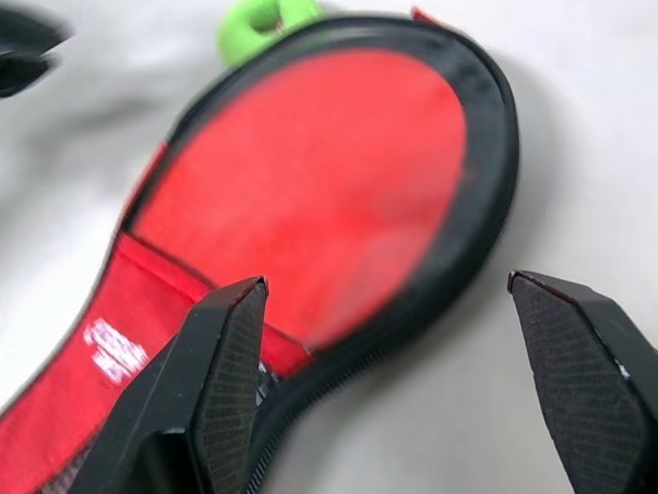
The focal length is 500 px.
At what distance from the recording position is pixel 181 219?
0.23 metres

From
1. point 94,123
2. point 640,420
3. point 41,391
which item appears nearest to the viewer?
point 640,420

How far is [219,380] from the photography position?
69 mm

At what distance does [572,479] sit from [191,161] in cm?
22.2

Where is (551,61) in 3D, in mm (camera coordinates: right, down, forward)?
(97, -81, 212)

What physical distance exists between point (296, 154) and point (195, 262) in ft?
0.22

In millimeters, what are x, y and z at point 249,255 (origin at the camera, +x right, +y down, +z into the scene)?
(-33, 4, 206)

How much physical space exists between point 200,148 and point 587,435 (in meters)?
0.23

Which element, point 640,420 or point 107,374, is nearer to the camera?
point 640,420

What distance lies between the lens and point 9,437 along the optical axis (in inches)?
8.22

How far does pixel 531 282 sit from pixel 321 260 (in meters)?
0.10

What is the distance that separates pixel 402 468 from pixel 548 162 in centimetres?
12.4

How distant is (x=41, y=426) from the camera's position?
206 mm

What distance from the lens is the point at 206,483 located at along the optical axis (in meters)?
0.06

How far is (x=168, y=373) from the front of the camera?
67mm

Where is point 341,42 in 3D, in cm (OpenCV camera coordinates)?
(0.7, -10.4, 25.0)

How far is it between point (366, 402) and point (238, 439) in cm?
9.7

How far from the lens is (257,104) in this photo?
0.26 metres

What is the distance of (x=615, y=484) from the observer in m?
0.07

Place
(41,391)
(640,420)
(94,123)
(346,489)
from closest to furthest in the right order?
(640,420) < (346,489) < (41,391) < (94,123)

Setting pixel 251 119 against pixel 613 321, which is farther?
pixel 251 119

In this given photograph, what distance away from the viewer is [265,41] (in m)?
0.28

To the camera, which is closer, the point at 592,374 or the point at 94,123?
the point at 592,374
